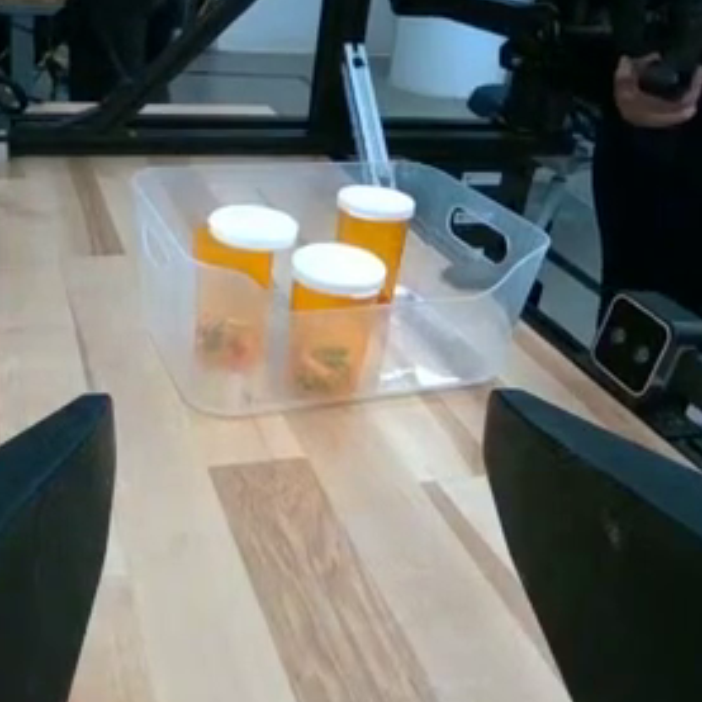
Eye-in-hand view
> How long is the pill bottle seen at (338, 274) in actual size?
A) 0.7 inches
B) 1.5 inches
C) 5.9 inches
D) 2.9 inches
D
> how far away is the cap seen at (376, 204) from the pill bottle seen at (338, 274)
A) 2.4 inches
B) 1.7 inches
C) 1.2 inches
A
